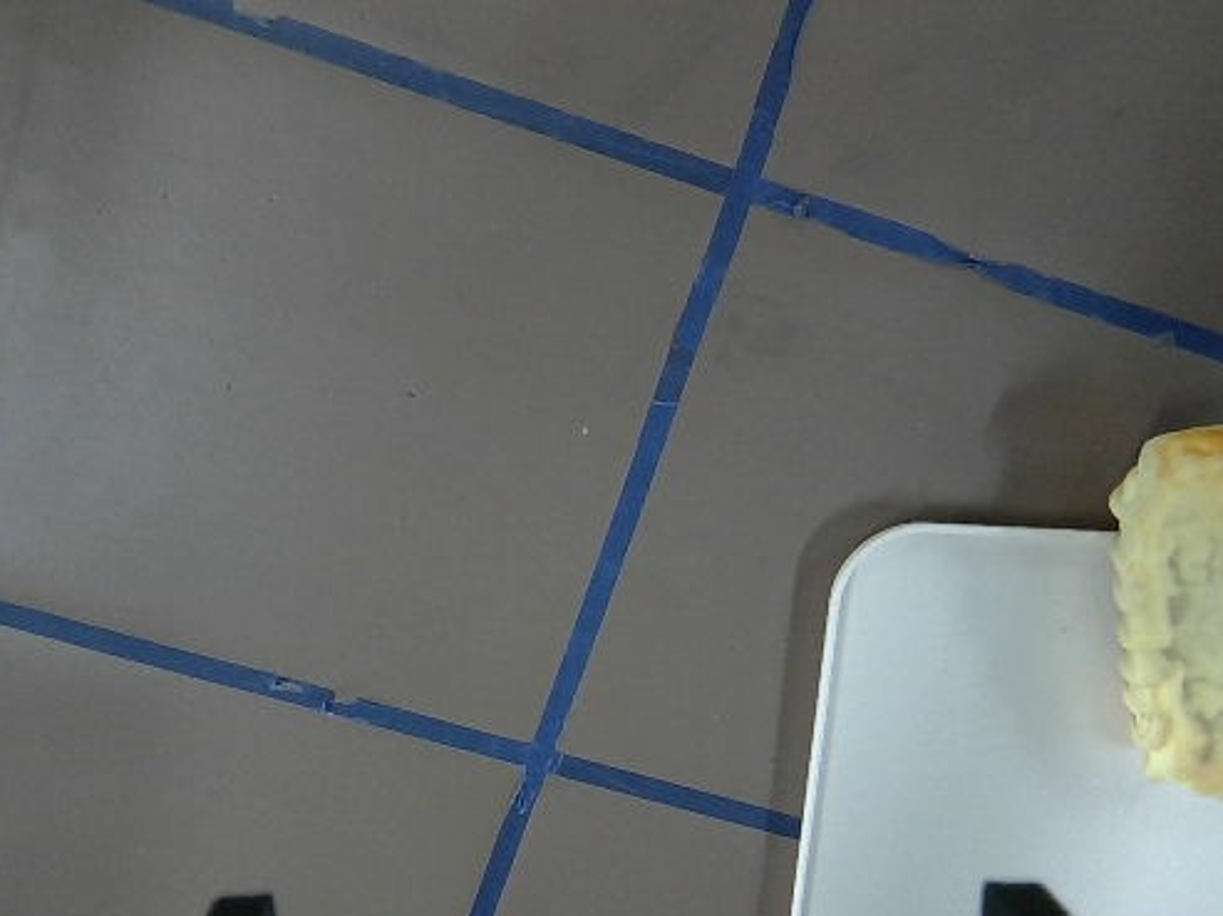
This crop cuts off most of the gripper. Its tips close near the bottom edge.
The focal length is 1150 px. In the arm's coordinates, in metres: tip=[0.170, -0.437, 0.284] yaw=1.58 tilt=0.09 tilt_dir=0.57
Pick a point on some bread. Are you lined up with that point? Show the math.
Bread: at (1216, 507)
Going straight down, the gripper lands at: (531, 506)
Offset right in the image ~ 0.237 m
Offset up in the image ~ 0.004 m
Image right, in the arm's axes = (cos(yaw), sin(yaw)) = (cos(1.58), sin(1.58)) = (-0.009, 1.000)
Image up, in the arm's axes = (-sin(yaw), cos(yaw)) = (-1.000, -0.009)
Move = offset right * image right + offset up * image up = 0.237 * (-0.009, 1.000) + 0.004 * (-1.000, -0.009) = (-0.006, 0.237) m
Goal = tip + move = (0.170, -0.437) + (-0.006, 0.237) = (0.164, -0.200) m
Distance to move = sqrt((-0.006)**2 + 0.237**2) = 0.237 m
Lined up (within 0.02 m)? 0.237 >= 0.02, so no
